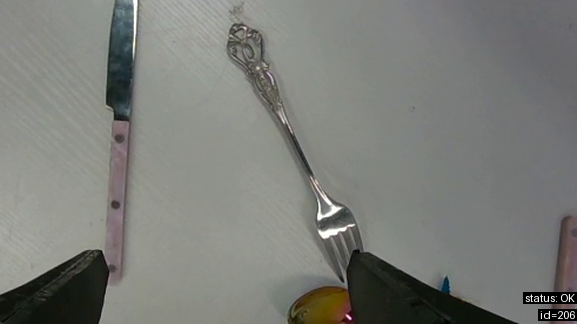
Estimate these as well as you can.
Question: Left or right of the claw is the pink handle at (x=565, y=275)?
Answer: Right.

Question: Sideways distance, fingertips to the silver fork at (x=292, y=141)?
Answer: Right by 48 mm.

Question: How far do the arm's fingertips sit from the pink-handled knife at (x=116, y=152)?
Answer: Approx. 196 mm.

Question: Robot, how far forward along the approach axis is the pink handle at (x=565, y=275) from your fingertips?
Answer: Approx. 105 mm.

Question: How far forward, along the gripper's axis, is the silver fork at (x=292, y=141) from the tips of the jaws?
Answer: Approx. 164 mm.

